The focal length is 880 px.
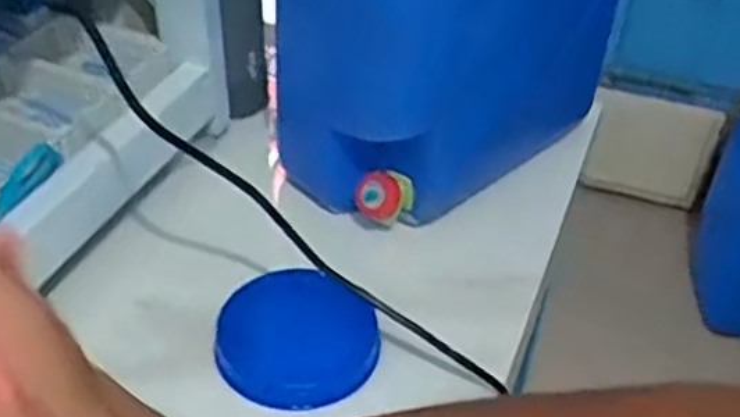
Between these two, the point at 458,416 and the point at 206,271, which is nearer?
the point at 458,416

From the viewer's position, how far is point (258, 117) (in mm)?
887

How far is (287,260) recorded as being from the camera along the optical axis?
0.71 meters

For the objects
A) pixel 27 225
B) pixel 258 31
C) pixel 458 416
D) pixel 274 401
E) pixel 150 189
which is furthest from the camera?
pixel 258 31

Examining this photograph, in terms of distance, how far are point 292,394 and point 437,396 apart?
129 mm

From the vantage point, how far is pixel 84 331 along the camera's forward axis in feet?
2.48

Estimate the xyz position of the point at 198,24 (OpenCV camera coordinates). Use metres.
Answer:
(-0.150, -0.161, 0.782)

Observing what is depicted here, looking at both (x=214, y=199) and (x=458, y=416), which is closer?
(x=458, y=416)

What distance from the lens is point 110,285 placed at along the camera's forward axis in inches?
30.21

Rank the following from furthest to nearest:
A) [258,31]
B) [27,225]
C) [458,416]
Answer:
[258,31] > [27,225] > [458,416]

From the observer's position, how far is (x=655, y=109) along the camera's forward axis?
193.4 cm

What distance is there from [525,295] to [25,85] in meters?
0.46

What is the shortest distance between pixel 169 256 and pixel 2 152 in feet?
0.51

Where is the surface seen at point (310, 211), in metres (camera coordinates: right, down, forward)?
(-0.053, 0.003, 0.786)

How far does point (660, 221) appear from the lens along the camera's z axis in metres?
2.17

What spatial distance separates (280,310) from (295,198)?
0.17 meters

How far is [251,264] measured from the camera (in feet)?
2.40

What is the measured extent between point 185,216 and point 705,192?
1.62 metres

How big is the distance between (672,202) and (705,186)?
9.7cm

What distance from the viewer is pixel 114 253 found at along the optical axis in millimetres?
774

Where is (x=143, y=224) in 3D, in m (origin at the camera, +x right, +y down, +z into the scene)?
(-0.196, 0.014, 0.771)

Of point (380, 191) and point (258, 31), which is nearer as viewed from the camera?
point (380, 191)

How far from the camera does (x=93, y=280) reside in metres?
0.77
